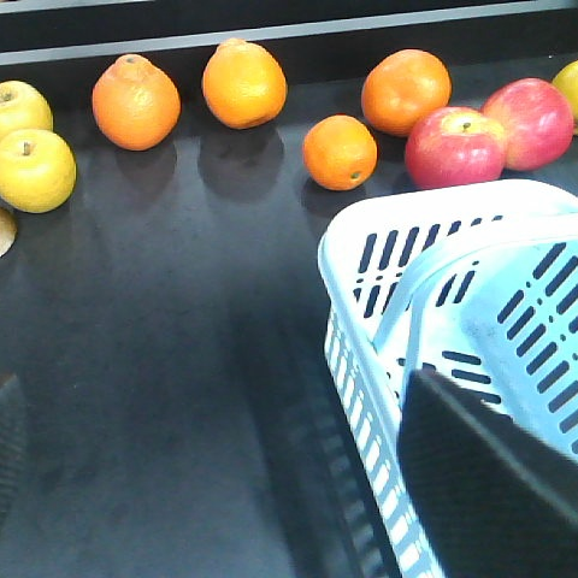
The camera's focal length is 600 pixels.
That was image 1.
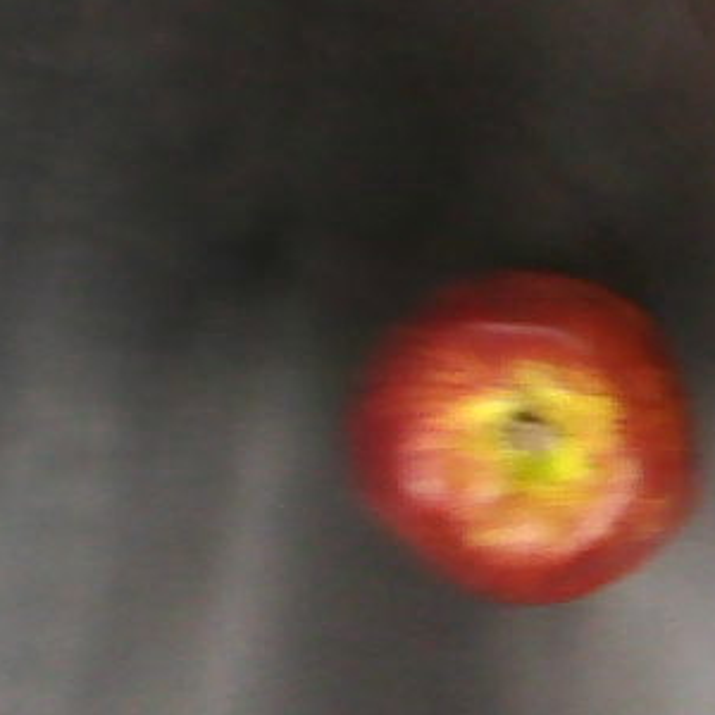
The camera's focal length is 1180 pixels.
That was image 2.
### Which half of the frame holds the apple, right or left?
Right

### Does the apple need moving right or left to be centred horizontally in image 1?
Left

